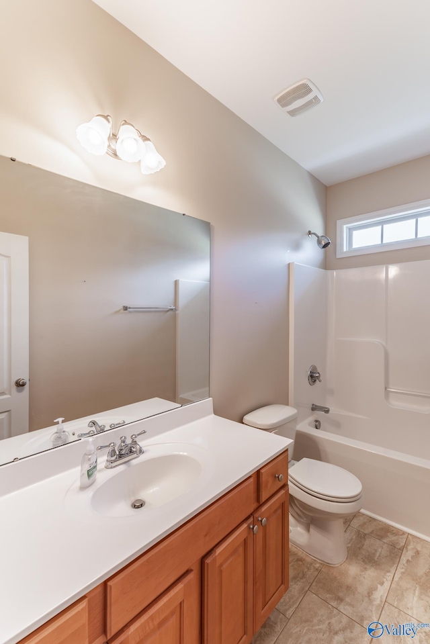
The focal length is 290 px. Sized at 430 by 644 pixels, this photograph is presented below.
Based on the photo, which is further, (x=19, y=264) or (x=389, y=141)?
(x=389, y=141)

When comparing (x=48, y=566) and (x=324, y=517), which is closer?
(x=48, y=566)

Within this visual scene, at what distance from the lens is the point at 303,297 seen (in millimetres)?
2525

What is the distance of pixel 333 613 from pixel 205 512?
3.59 feet

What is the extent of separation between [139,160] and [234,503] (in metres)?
1.46

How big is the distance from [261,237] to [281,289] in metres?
0.45

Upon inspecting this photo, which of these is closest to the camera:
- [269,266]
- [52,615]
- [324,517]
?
[52,615]

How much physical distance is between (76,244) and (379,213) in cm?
263

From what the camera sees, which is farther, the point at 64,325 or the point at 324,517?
the point at 324,517

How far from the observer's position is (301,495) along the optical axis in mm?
1643

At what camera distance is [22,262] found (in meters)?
1.01

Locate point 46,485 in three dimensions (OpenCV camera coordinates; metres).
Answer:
(-0.57, 0.55, 0.98)

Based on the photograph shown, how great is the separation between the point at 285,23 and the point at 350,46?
1.20 feet

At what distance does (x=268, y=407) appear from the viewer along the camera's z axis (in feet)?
6.70

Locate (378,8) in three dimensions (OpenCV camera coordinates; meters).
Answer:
(0.71, -1.36, 1.25)

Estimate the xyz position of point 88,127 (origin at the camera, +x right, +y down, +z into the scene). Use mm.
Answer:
(-490, -753, 1116)

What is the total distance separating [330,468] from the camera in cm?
180

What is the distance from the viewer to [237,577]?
102cm

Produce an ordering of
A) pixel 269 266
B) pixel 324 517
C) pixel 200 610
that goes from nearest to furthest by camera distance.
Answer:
pixel 200 610
pixel 324 517
pixel 269 266

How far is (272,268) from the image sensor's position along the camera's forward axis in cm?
218

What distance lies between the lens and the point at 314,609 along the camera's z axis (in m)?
1.40

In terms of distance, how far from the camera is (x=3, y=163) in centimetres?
98

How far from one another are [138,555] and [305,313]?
7.19ft
